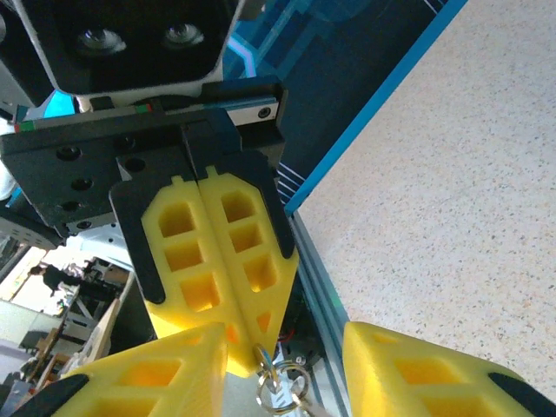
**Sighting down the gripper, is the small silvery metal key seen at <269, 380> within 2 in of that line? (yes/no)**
Yes

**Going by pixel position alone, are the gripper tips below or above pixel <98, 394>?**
Above

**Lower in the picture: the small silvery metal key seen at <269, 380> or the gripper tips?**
The small silvery metal key seen at <269, 380>

